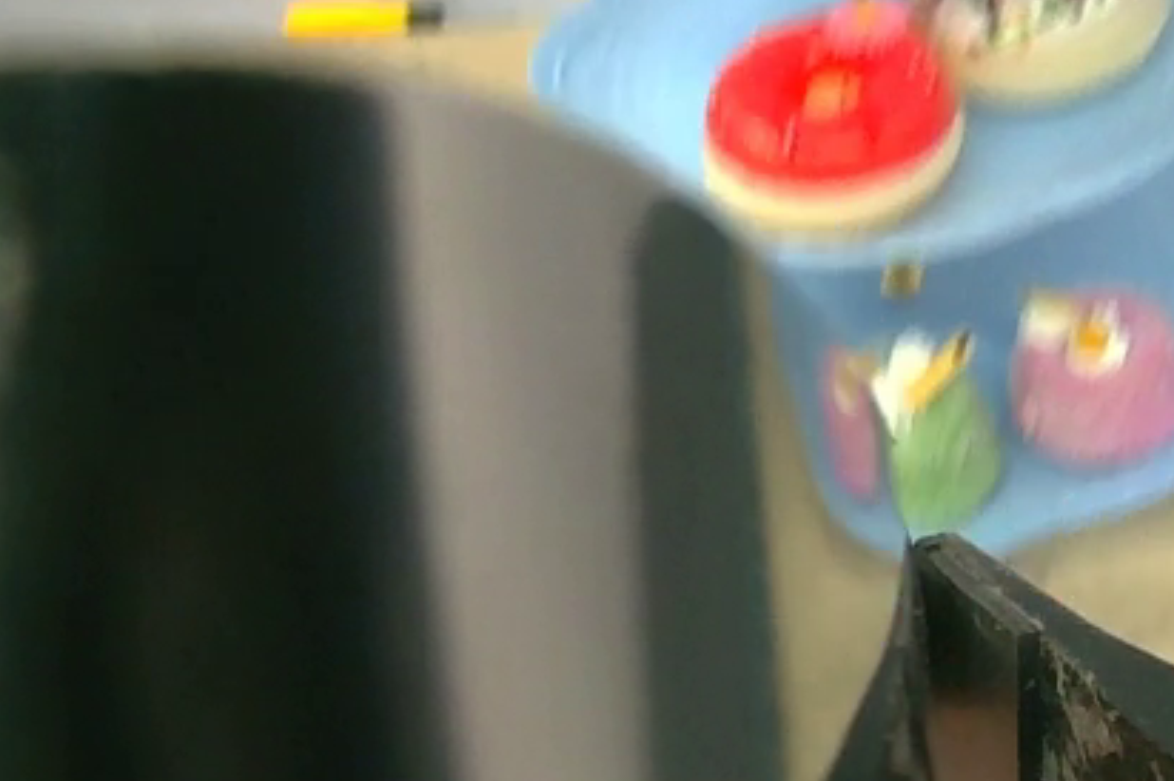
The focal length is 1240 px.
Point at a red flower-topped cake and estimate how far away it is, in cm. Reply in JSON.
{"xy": [836, 121], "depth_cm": 31.5}
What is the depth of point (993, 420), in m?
0.393
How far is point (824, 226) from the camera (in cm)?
31.4
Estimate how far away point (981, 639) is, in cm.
10.8
